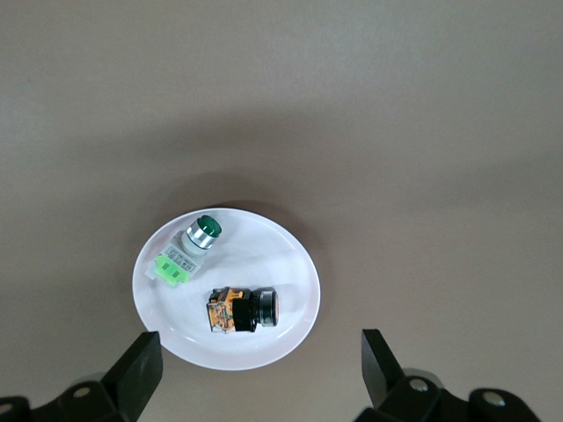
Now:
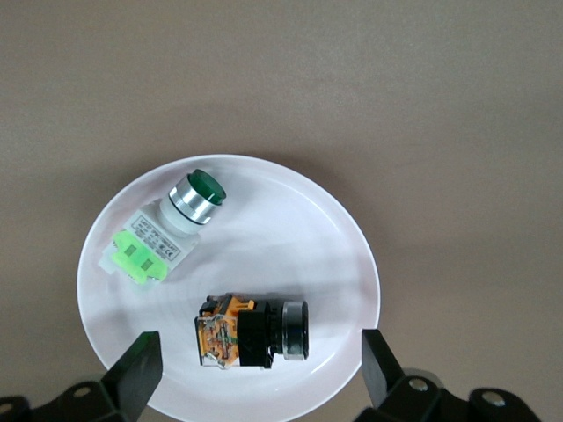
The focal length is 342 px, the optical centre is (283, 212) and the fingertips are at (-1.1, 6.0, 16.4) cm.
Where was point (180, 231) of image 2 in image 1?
[195, 254]
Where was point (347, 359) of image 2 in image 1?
[302, 326]
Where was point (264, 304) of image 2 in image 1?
[248, 293]
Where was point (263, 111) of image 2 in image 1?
[244, 176]
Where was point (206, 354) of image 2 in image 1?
[214, 325]
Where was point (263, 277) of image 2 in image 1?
[248, 276]
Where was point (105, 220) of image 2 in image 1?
[148, 247]
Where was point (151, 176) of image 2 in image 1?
[175, 220]
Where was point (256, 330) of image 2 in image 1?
[244, 309]
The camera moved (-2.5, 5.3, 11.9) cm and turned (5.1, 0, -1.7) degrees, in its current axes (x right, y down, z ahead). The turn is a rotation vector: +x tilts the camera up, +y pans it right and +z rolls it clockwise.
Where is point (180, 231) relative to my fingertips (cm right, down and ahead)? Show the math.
Match in image 1: (195, 254)
Lens distortion: small
Without the rotation = (195, 254) rotated by (-5.1, 0, 1.7) degrees = (192, 283)
Shift in y = 283 − 231 = 52 px
Pixels from centre = 283 − 212 = 71 px
Depth = (focal length × move down − pixels from centre × move ahead) / shift = (342 × 5.3 − 71 × 11.9) / 52 = (1812.6 − 844.9) / 52 = 967.7 / 52 = 18.6 cm
Right of the camera = (x − centre x) × depth / focal length = (180 − 283) × 18.6 / 342 = -5.6 cm
Down from the camera = (y − centre y) × depth / focal length = (231 − 212) × 18.6 / 342 = 1.0 cm
From the fingertips = (right, down, depth) − fingertips = (-5.6, 1.0, 18.6) − (-1.1, 6.0, 16.4) = (-4.5, -5.0, 2.2) cm
Would closing now pinch that exact spot? no
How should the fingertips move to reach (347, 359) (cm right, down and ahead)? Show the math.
Match in image 1: (302, 326)
Lens distortion: small
Without the rotation = (302, 326) rotated by (-5.1, 0, 1.7) degrees = (299, 361)
Shift in x = 299 − 347 = -48 px
Pixels from centre = 299 − 283 = 16 px
Depth = (focal length × move right − pixels from centre × move ahead) / shift = (342 × (-2.5) − 16 × 11.9) / (-48) = (-855 − 190.4) / (-48) = -1045.4 / (-48) = 21.8 cm
Right of the camera = (x − centre x) × depth / focal length = (347 − 283) × 21.8 / 342 = 4.1 cm
Down from the camera = (y − centre y) × depth / focal length = (359 − 212) × 21.8 / 342 = 9.4 cm
From the fingertips = (right, down, depth) − fingertips = (4.1, 9.4, 21.8) − (-1.1, 6.0, 16.4) = (5.2, 3.4, 5.4) cm
Would closing now pinch that exact spot? no
